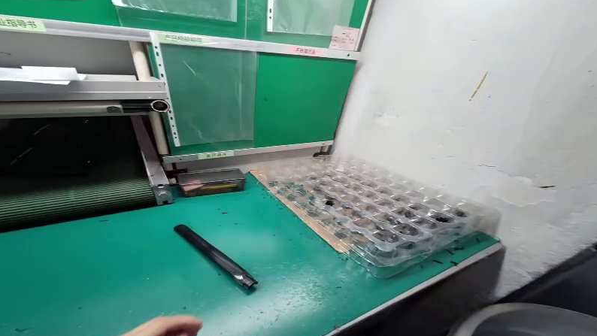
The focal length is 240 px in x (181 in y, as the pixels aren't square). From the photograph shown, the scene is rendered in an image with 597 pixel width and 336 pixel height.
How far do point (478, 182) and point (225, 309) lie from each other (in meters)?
0.66

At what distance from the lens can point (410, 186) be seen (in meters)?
0.69

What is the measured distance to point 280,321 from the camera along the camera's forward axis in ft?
1.01

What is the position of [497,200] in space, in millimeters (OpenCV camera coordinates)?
(443, 103, 611)

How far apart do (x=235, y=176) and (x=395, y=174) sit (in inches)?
18.86

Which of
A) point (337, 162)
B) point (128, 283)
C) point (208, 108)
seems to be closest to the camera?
point (128, 283)

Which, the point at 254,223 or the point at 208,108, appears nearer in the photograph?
the point at 254,223

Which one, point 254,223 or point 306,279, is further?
point 254,223

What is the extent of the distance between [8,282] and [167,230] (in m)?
0.27

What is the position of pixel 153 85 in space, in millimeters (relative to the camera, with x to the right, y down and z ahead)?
(-256, -191, 418)

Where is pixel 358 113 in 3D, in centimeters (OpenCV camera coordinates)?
(18.9, -23.1, 88.8)

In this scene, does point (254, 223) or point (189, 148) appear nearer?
point (254, 223)

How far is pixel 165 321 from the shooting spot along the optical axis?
190 millimetres

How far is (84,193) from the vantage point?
18.04 inches

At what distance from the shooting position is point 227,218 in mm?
548

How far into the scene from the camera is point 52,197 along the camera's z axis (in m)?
0.43

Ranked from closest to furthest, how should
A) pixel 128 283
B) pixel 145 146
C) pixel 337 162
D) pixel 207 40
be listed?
pixel 128 283 → pixel 207 40 → pixel 145 146 → pixel 337 162

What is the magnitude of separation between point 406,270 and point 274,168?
467 millimetres

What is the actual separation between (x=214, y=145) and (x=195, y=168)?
1.155 ft

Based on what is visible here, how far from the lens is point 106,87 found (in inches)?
14.98

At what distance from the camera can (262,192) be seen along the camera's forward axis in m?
0.68

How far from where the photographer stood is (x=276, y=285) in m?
0.37

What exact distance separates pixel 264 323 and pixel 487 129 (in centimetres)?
68.2
